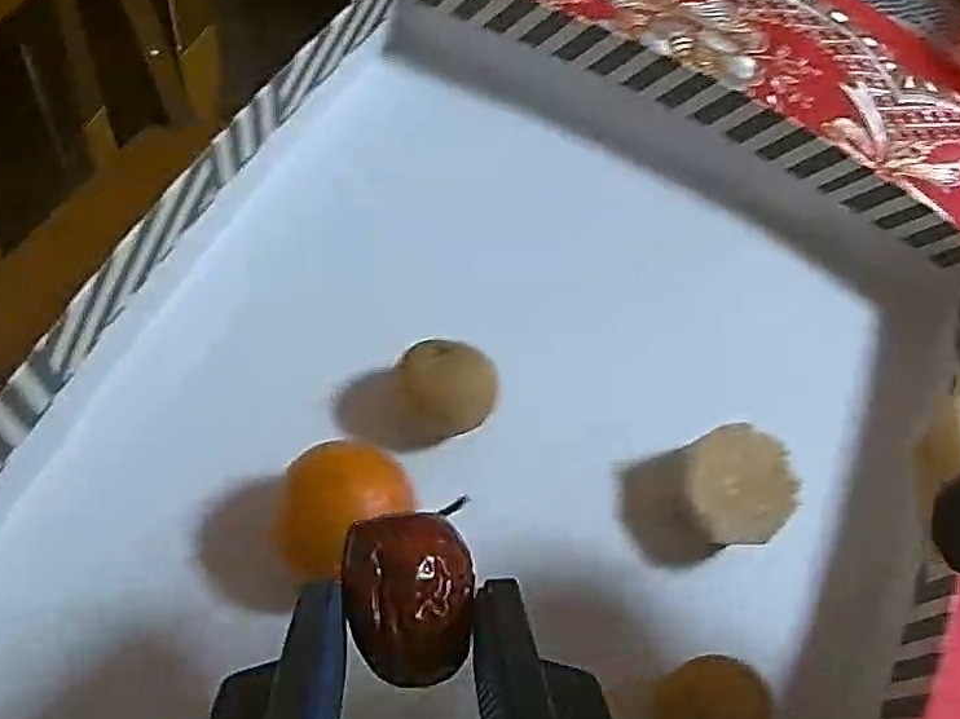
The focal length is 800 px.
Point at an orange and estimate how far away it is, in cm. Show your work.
Location: (339, 486)
Edges: (280, 549), (387, 455)
Size in the image = √((387 − 280)² + (549 − 455)²) = 142 px
True size ≈ 3.1 cm
Depth = focal length × true size / size in the image = 800 × 3.1 / 142 = 17.5 cm
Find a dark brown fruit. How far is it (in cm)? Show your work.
Location: (404, 563)
Edges: (401, 515), (421, 686)
Size in the image = √((421 − 401)² + (686 − 515)²) = 172 px
True size ≈ 2.7 cm
Depth = focal length × true size / size in the image = 800 × 2.7 / 172 = 12.6 cm
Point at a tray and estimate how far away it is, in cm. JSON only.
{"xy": [663, 265], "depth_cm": 23.8}
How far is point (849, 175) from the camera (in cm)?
22.4
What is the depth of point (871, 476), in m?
0.212
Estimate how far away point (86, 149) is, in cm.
72.0
